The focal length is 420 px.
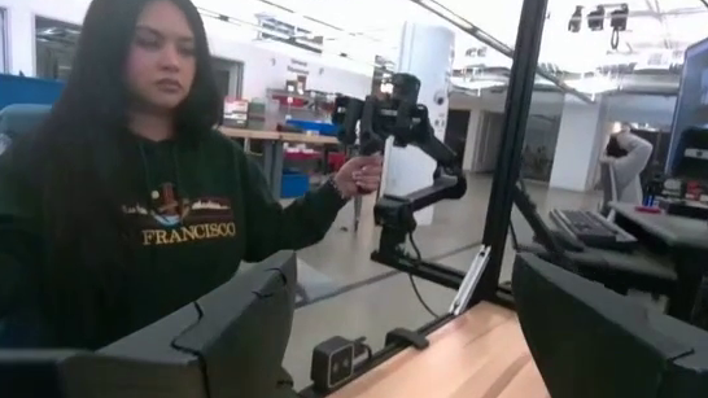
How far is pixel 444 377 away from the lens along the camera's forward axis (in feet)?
1.77

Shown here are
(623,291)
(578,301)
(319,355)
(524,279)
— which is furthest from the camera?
(623,291)

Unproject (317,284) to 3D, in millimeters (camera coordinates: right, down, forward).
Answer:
(-251, 587, 2911)

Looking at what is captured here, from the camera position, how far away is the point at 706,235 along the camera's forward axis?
0.99m

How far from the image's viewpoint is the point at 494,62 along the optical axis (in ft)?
15.48

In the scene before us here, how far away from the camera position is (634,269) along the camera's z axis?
0.95 m

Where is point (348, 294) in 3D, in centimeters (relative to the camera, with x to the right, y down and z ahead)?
(-3.7, 64.3, 283.8)

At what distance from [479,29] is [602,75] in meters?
1.54

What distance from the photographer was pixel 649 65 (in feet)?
15.21

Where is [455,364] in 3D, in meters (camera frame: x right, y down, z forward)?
(0.140, 0.228, 0.575)

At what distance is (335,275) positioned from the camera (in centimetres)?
311.6

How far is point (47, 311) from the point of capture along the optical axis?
2.100ft

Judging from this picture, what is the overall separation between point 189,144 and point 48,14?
177.40 inches

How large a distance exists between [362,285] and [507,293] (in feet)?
7.32

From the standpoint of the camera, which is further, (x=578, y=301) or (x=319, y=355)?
(x=319, y=355)

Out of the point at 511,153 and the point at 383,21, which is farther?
the point at 383,21

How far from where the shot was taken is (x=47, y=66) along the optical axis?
409.8cm

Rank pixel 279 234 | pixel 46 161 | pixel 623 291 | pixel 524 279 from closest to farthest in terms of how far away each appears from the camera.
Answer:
pixel 524 279 < pixel 46 161 < pixel 279 234 < pixel 623 291

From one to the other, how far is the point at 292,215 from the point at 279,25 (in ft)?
15.11

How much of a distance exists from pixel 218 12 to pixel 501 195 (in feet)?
16.00

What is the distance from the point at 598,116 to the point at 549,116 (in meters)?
0.54

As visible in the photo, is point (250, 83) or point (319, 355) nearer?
point (319, 355)

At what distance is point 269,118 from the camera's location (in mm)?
3572
